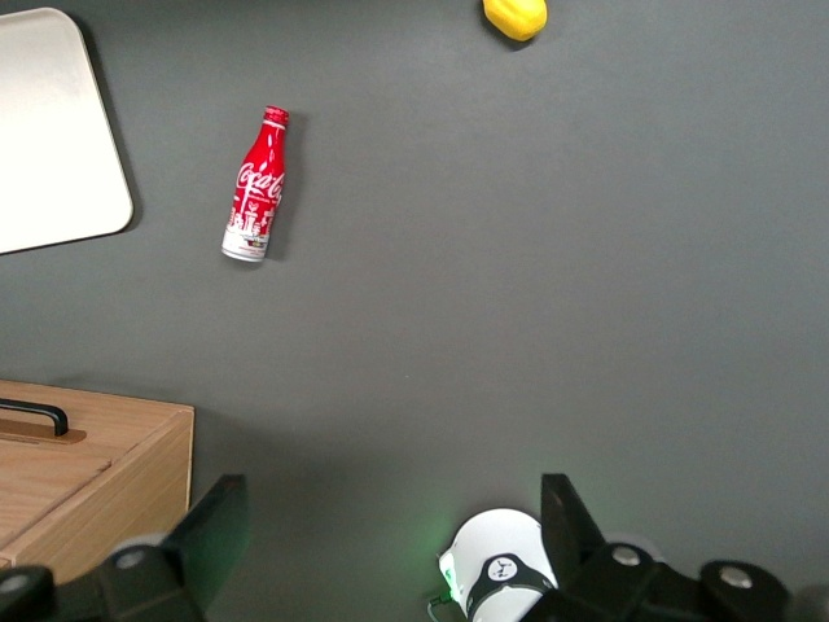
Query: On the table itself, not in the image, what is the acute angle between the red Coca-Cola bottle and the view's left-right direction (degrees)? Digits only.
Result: 74
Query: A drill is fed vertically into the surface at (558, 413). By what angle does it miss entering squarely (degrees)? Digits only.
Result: 0
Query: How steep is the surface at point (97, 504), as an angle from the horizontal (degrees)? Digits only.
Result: 88
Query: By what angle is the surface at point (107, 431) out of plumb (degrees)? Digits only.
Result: 1
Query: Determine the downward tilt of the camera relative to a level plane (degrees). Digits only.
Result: 78
